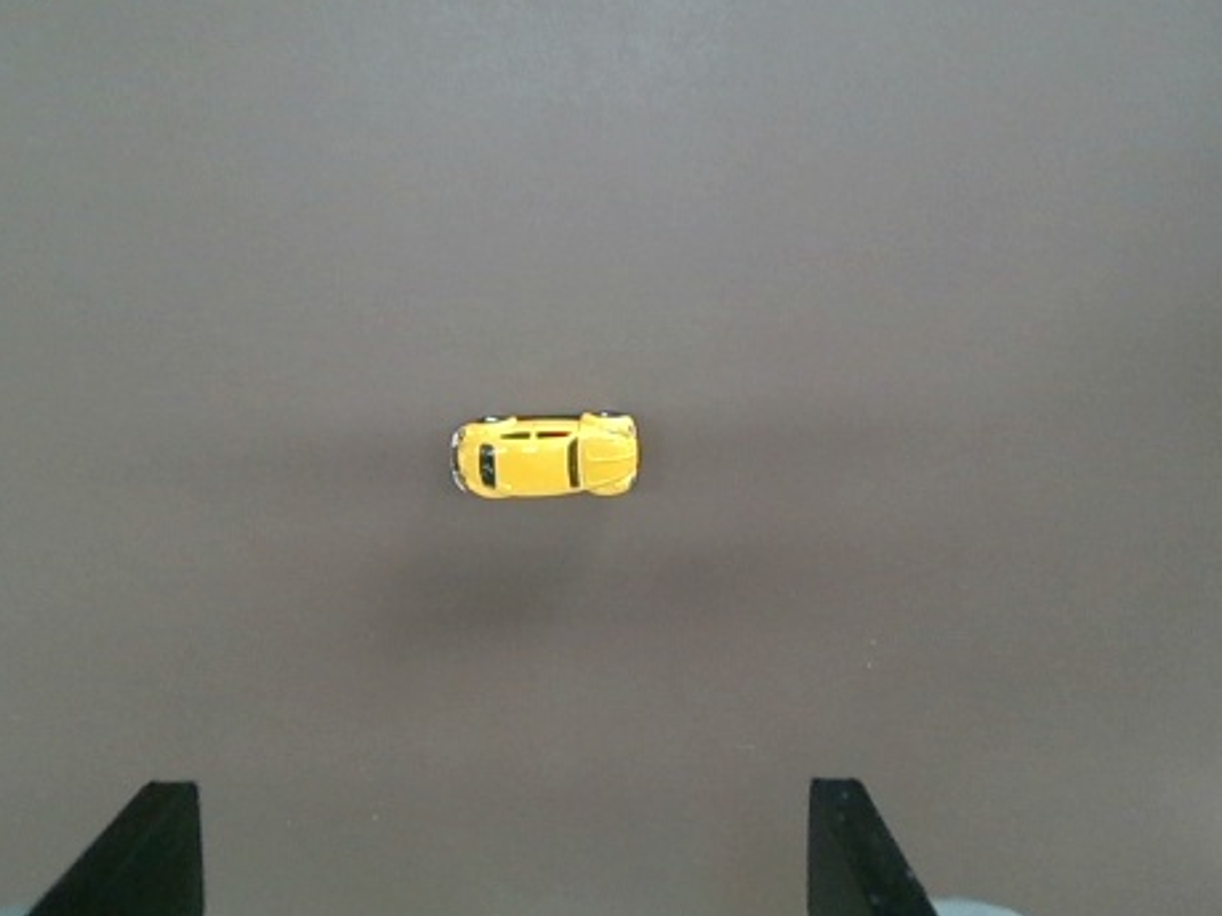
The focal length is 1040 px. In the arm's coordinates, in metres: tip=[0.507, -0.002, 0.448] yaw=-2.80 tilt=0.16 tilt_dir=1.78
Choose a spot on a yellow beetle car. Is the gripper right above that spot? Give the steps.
Yellow beetle car: at (501, 454)
Going straight down, the gripper lands at: (570, 323)
Gap right in the picture ≈ -0.040 m
Gap up in the picture ≈ -0.068 m
Picture right, in the arm's axes = (cos(yaw), sin(yaw)) = (cos(-2.80), sin(-2.80)) = (-0.942, -0.335)
Picture up, in the arm's axes = (-sin(yaw), cos(yaw)) = (0.335, -0.942)
Move = gap right · picture right + gap up · picture up = -0.040 · (-0.942, -0.335) + (-0.068) · (0.335, -0.942) = (0.015, 0.077) m
Goal = tip + move = (0.507, -0.002) + (0.015, 0.077) = (0.522, 0.075) m
Distance to move = √(0.015² + 0.077²) = 0.078 m
Lined up (within 0.02 m)? 0.078 ≥ 0.02, so no
